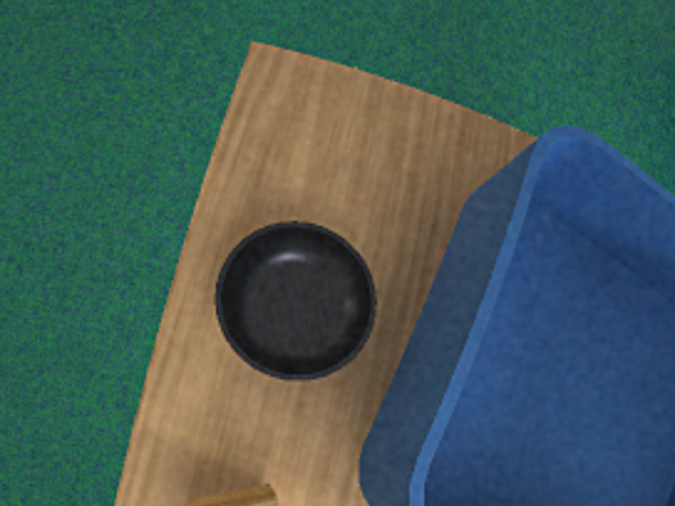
**What's the z-distance of the bin @ (586, 398) from the camera?**
0.313 metres

**What's the as-the-crow-flies distance from the bowl @ (296, 301) to pixel (323, 249)?**
0.031 metres

**In the actual world, the bin @ (586, 398) is how far from pixel (455, 246)?**
0.129 metres

**What's the camera's distance to the bowl @ (296, 301)?**
0.288 metres

**So how far away from us is pixel (43, 150) in this picture?**
1.117 metres

**Estimate the true distance between pixel (35, 400) and pixel (418, 164).**
0.983 metres

